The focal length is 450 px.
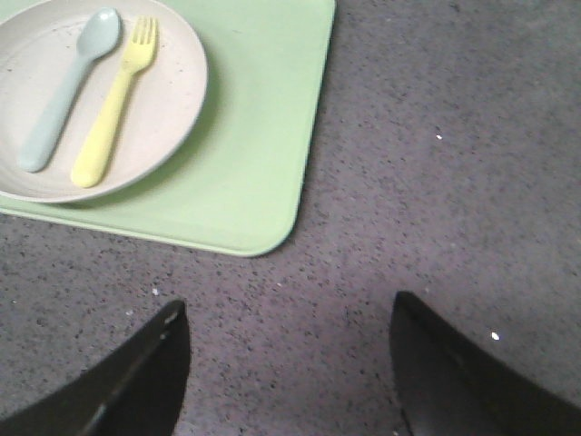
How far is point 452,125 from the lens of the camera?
348mm

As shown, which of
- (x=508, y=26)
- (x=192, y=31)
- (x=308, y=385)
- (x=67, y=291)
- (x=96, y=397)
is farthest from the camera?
(x=508, y=26)

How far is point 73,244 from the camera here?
31.4 centimetres

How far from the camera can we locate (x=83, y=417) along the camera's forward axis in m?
0.066

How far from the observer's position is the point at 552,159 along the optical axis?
33.3 centimetres

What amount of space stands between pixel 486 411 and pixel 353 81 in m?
0.334

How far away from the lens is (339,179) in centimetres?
33.1

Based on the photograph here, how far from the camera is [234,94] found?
364 millimetres

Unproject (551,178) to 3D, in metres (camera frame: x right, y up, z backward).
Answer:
(0.191, 0.021, -0.326)

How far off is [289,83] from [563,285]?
0.805 feet

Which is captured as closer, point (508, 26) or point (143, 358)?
point (143, 358)

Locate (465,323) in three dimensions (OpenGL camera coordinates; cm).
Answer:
(11.2, -7.3, -28.4)

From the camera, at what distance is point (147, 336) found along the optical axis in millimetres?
92

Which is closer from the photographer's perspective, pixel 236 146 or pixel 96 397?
pixel 96 397

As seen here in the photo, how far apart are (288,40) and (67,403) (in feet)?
1.191

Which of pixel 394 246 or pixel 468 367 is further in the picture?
pixel 394 246

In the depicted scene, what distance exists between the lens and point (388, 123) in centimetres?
35.1

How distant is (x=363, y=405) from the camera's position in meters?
0.266

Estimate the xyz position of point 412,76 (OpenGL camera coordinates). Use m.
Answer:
(0.103, 0.108, -0.370)

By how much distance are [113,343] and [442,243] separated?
0.225m

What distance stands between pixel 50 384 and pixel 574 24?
0.489 m

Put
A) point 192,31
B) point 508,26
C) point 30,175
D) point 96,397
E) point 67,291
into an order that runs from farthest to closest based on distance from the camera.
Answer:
point 508,26
point 192,31
point 30,175
point 67,291
point 96,397

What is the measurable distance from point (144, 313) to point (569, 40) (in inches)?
15.89
